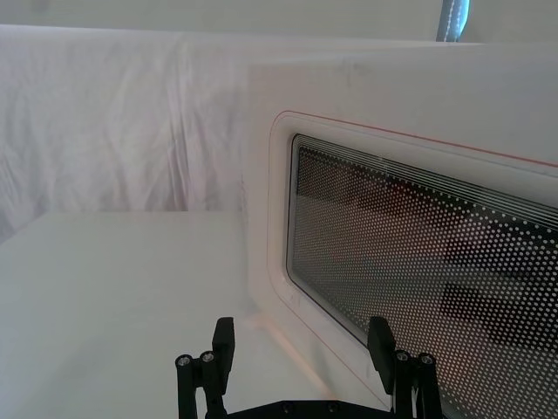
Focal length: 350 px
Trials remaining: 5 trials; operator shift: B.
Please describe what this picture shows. The picture shows a white appliance resembling a microwave oven, with a dark window, on a pale surface in front of a hanging pale cloth, with two black gripper fingers at the bottom edge.
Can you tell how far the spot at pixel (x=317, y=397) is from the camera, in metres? 0.271
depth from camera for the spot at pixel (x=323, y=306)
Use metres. 0.269
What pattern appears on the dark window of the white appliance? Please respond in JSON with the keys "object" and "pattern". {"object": "dark window", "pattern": "dots"}
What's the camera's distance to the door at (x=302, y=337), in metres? 0.299
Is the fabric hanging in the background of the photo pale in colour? Yes, it is pale.
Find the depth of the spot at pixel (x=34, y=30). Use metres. 0.556
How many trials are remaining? There are 5 trials remaining.
